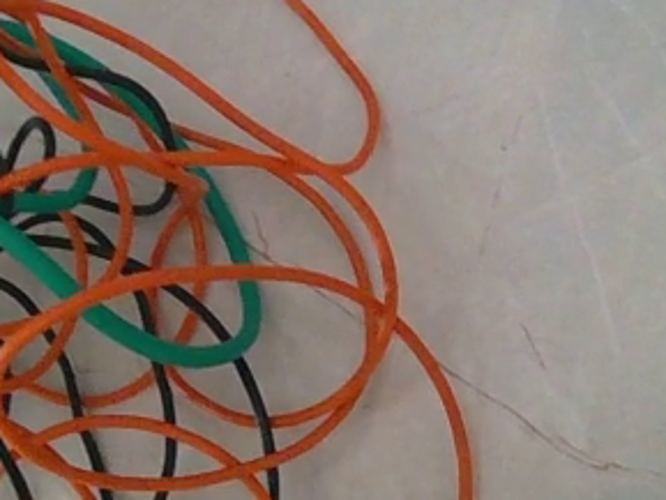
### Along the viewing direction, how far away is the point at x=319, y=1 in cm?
around 15.4 centimetres

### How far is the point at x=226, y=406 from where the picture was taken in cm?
around 14.2 centimetres

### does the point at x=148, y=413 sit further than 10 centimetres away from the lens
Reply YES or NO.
YES

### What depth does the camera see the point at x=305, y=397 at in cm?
around 13.8 centimetres

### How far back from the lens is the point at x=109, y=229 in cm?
around 15.6 centimetres

